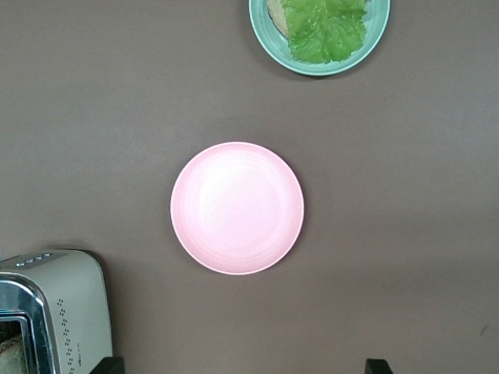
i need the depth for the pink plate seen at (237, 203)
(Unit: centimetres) Roughly 62.4 centimetres.
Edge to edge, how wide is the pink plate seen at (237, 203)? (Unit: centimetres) Roughly 19.7 centimetres.
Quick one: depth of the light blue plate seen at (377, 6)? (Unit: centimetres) Roughly 57.0 centimetres.
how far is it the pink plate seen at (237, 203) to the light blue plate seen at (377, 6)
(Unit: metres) Roughly 0.344 metres.
